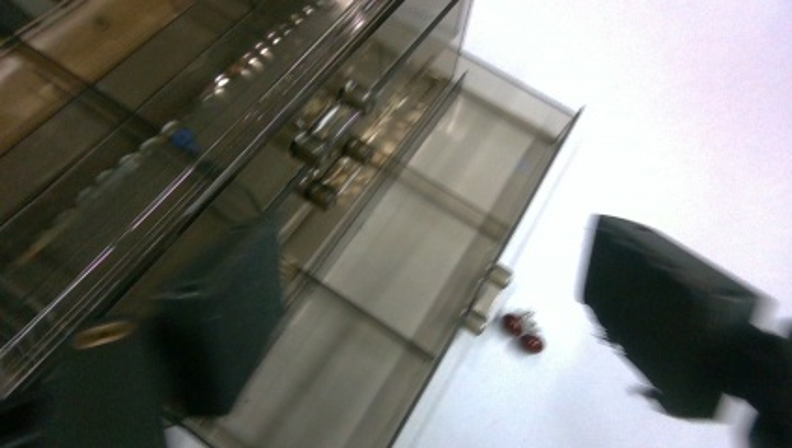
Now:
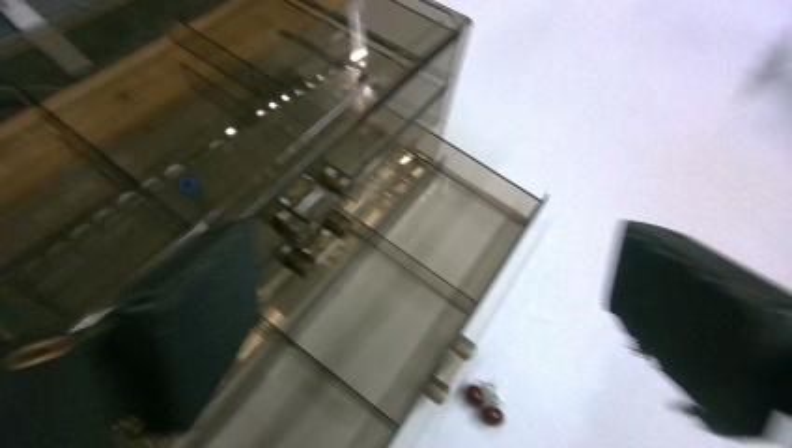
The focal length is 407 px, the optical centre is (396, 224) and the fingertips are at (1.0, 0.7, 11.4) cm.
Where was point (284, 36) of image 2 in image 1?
out of view
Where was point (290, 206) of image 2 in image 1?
[307, 128]
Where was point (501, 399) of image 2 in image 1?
[540, 326]
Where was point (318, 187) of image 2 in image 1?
[337, 104]
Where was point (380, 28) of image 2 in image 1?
out of view
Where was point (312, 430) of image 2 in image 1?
[347, 368]
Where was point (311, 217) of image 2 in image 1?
[329, 139]
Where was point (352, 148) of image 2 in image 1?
[370, 60]
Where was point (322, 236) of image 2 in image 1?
[342, 165]
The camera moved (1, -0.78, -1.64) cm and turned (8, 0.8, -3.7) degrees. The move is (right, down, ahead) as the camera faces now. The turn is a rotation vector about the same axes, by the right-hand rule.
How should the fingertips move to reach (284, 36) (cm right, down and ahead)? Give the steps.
Same point in image 1: out of view, so can't triangulate
Depth by eye: about 24.4 cm
Right of the camera = (x - centre x) * depth / focal length = (284 - 396) * 24.4 / 407 = -6.7 cm
Down from the camera = (y - centre y) * depth / focal length = (36 - 224) * 24.4 / 407 = -11.3 cm
From the fingertips = (right, down, depth) - fingertips = (-6.7, -11.3, 24.4) - (1.0, 0.7, 11.4) = (-7.7, -12.0, 13.0) cm
If I closed now, would that point be between the fingertips? no
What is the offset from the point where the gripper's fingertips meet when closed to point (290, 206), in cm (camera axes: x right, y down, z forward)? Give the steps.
Same point in image 1: (307, 128)
Lens distortion: small
Without the rotation = (307, 128) rotated by (-8, -0.8, 3.7) degrees = (308, 181)
Parallax in y = 181 - 206 = -25 px
Pixels from centre = 181 - 224 = -43 px
Depth = (focal length * move down - pixels from centre * move ahead) / parallax = (407 * (-0.78) - (-43) * (-1.64)) / (-25) = (-317.46 - 70.52) / (-25) = -387.98 / (-25) = 15.5 cm
Right of the camera = (x - centre x) * depth / focal length = (290 - 396) * 15.5 / 407 = -4.0 cm
Down from the camera = (y - centre y) * depth / focal length = (206 - 224) * 15.5 / 407 = -0.7 cm
From the fingertips = (right, down, depth) - fingertips = (-4.0, -0.7, 15.5) - (1.0, 0.7, 11.4) = (-5.0, -1.4, 4.1) cm
If I closed now, would that point be between the fingertips? no
